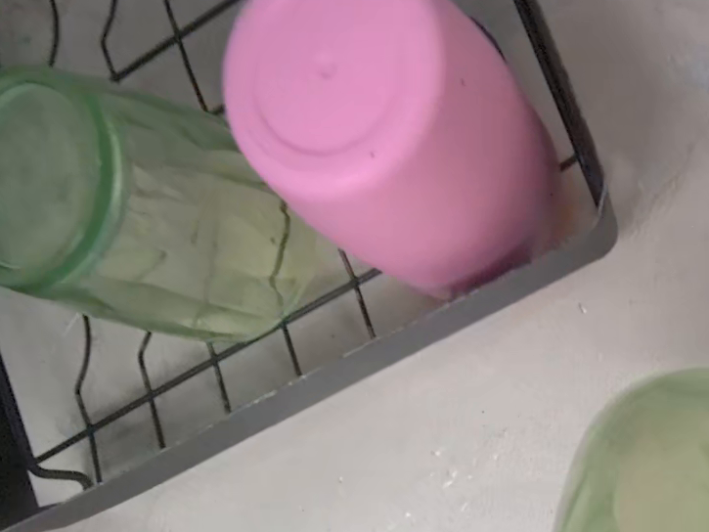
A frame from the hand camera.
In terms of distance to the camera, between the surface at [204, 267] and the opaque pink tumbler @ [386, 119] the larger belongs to the surface at [204, 267].
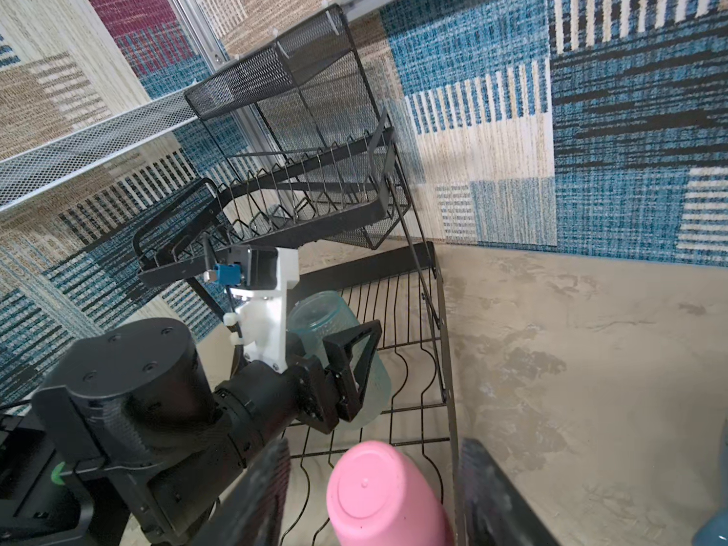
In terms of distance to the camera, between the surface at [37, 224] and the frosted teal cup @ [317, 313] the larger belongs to the surface at [37, 224].
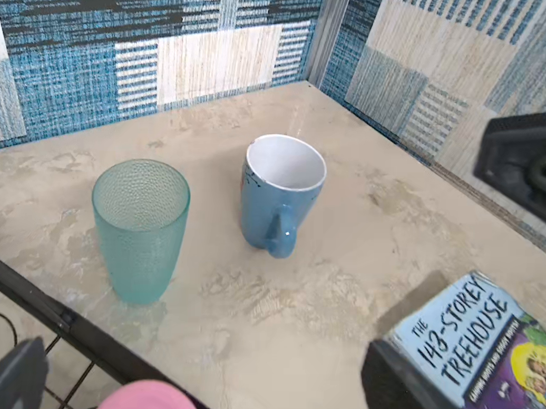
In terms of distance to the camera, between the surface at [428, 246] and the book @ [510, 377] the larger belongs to the surface at [428, 246].
